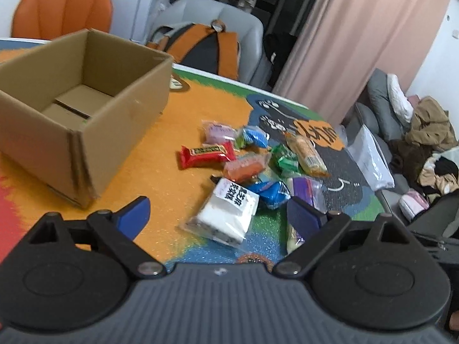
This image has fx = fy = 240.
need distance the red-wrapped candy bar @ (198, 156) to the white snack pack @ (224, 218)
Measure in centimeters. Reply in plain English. The distance is about 9.5 cm.
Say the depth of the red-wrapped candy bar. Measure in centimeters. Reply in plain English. The depth is 29.5 cm.
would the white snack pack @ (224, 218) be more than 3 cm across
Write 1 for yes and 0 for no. 1
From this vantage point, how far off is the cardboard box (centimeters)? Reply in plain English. The cardboard box sits about 28.8 cm away.
